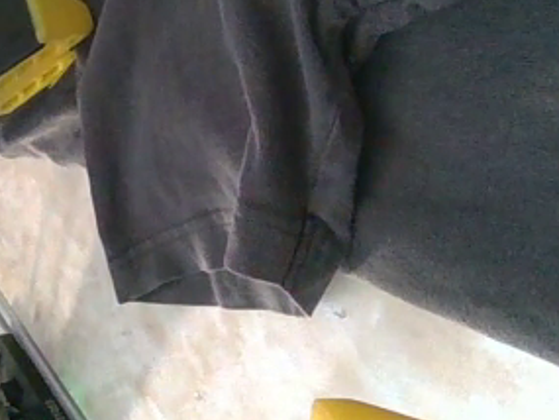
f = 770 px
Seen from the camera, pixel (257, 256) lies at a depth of 24.1 cm.
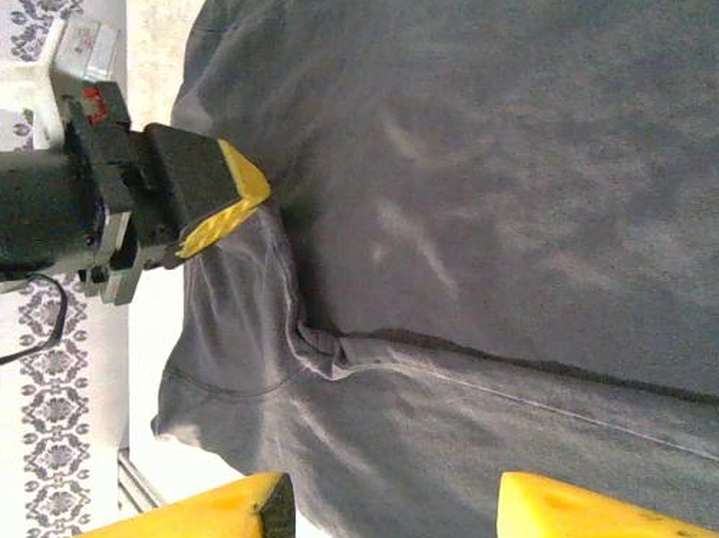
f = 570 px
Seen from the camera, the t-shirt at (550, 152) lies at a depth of 21.8 cm.
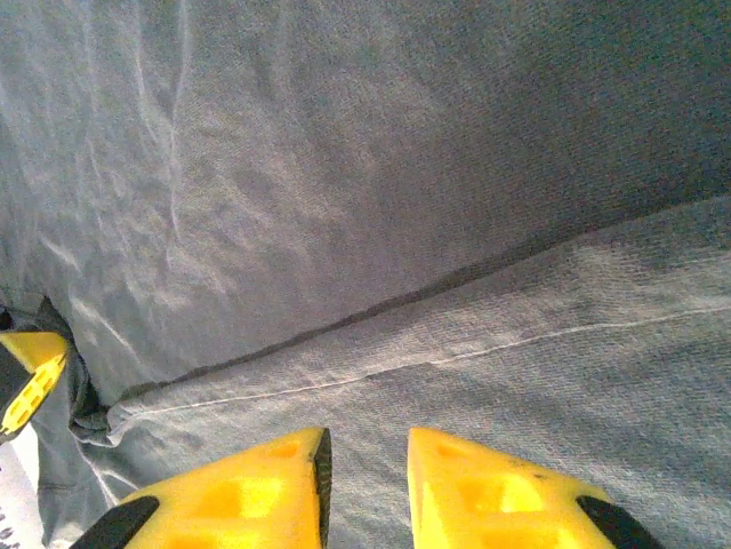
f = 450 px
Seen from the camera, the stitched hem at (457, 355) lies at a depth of 13.4 cm.
